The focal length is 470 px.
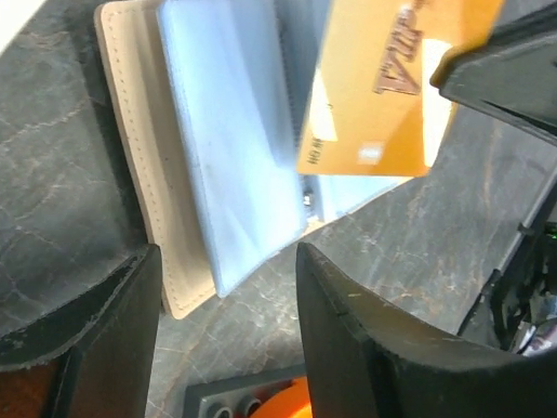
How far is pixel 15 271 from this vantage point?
12.5 cm

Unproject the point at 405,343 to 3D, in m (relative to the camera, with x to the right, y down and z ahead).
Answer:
(0.020, 0.021, 0.076)

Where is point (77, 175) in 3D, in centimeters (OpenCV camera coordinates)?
(-6.0, -1.0, 13.4)

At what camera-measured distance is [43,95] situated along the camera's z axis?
0.125 meters

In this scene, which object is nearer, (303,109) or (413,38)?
(413,38)

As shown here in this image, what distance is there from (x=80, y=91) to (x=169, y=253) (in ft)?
0.196

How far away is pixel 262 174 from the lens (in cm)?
17.0

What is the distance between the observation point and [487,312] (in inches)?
15.30

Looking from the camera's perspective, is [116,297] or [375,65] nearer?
[116,297]

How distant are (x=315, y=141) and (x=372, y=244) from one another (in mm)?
104

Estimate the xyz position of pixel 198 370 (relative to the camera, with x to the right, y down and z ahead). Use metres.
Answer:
(-0.031, 0.062, 0.178)

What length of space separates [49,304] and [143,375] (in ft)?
0.135

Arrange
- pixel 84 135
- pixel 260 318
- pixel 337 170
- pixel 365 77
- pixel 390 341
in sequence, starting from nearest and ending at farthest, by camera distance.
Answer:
pixel 390 341, pixel 84 135, pixel 365 77, pixel 337 170, pixel 260 318

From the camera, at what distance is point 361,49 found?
0.150 meters

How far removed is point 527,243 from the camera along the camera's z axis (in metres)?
0.430

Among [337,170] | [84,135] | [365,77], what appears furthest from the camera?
[337,170]

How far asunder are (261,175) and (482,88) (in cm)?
8.0

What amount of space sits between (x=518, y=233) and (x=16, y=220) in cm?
41.2

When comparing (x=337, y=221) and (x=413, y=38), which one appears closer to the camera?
(x=413, y=38)

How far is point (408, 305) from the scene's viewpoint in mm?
293

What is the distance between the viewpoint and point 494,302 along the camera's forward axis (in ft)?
1.287

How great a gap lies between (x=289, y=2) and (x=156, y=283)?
0.381ft

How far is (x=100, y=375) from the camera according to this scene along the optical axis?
0.077 meters
